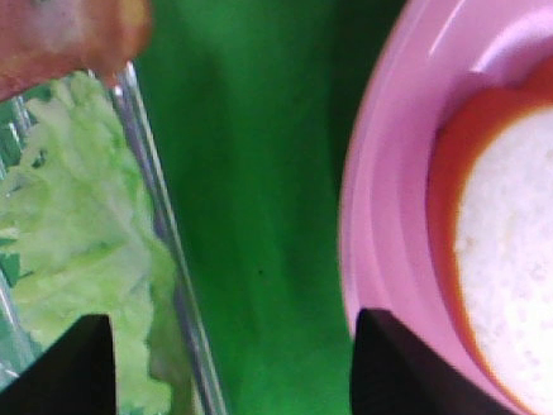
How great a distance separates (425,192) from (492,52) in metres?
0.04

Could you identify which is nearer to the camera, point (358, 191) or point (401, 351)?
point (401, 351)

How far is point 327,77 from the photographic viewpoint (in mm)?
158

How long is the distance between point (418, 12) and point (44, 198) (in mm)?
102

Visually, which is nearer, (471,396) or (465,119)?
(471,396)

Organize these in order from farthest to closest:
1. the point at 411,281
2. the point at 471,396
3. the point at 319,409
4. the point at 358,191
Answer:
the point at 319,409 > the point at 411,281 > the point at 358,191 > the point at 471,396

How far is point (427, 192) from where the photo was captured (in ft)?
0.53

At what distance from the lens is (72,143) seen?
0.16 metres

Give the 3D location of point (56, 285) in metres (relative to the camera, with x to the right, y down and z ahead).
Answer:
(-0.060, 0.021, 0.168)

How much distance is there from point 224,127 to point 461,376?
0.297ft

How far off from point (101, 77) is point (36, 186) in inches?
1.34

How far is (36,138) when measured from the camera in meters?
0.16

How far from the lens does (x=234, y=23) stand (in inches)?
6.03

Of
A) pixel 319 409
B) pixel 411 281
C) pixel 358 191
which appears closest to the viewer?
pixel 358 191

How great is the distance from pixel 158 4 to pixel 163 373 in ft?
0.34

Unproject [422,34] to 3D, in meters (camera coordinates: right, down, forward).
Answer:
(0.031, -0.037, 0.137)

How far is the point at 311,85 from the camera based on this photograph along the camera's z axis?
0.521 ft

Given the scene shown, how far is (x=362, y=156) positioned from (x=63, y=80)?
7.7 centimetres

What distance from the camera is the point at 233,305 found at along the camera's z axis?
0.18m

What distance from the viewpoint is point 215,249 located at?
173 millimetres

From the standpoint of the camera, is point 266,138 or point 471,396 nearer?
point 471,396

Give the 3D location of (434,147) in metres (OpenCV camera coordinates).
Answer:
(0.039, -0.015, 0.159)

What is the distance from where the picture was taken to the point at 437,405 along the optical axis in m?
0.09
